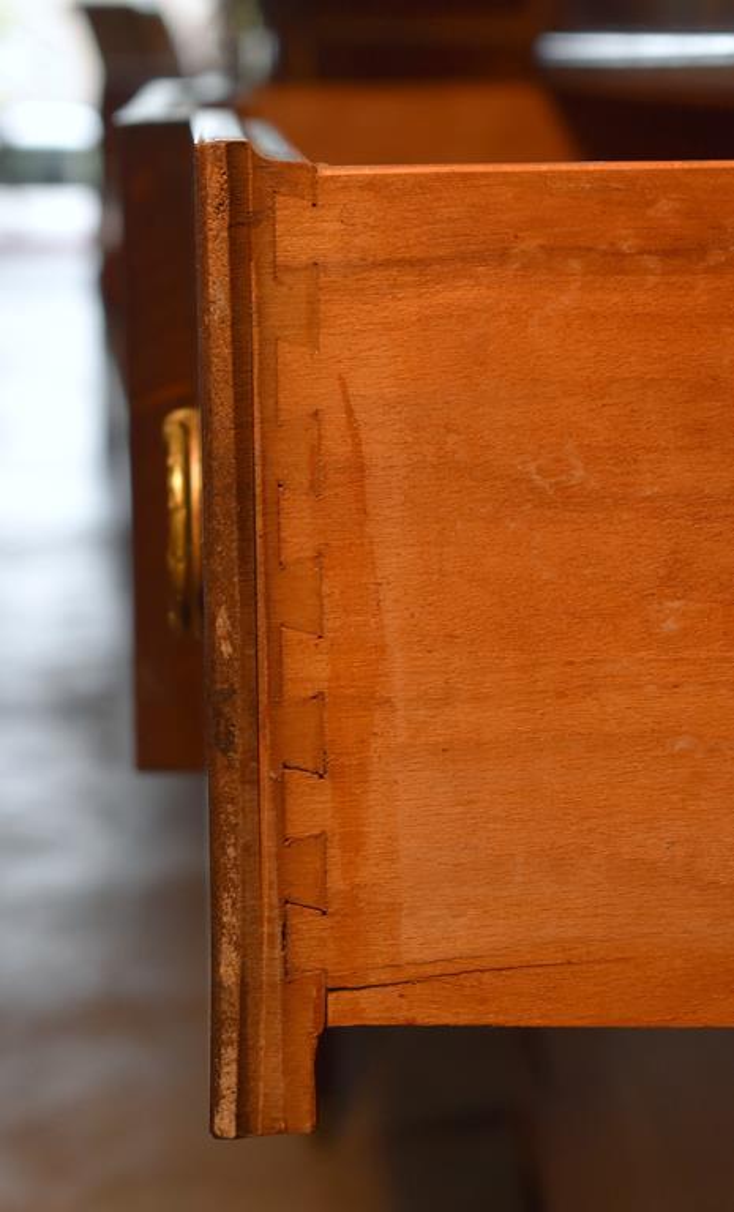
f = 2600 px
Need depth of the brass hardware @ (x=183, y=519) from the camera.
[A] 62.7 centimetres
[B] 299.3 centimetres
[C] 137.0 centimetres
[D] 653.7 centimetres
A
